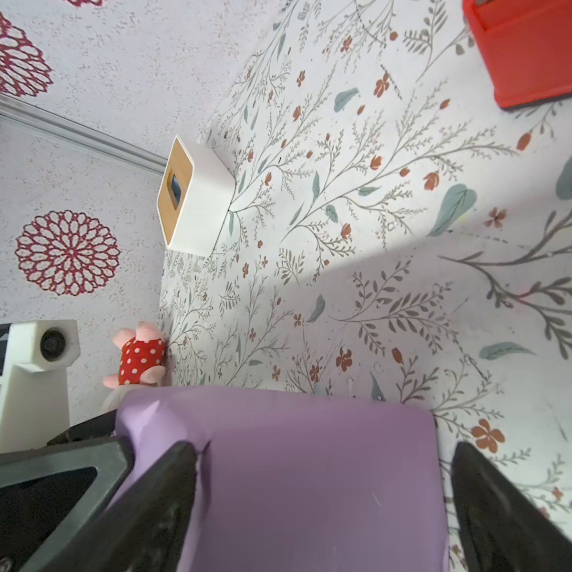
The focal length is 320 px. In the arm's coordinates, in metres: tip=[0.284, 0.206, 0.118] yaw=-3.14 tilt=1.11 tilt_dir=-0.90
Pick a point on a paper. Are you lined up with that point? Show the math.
Paper: pixel (303, 470)
Spot straight below the gripper: (488, 437)
Gap right in the picture ≈ -0.028 m
Gap up in the picture ≈ -0.008 m
Picture right, in the arm's axes = (cos(yaw), sin(yaw)) = (cos(-3.14), sin(-3.14)) = (-1.000, -0.002)
Picture up, in the arm's axes = (-sin(yaw), cos(yaw)) = (0.002, -1.000)
Move = gap right × picture right + gap up × picture up = -0.028 × (-1.000, -0.002) + (-0.008) × (0.002, -1.000) = (0.028, 0.008) m
Target = tip + move = (0.284, 0.206) + (0.028, 0.008) = (0.312, 0.214) m
Distance to move = √(0.028² + 0.008²) = 0.029 m
Lined up (within 0.02 m)? 0.029 ≥ 0.02, so no
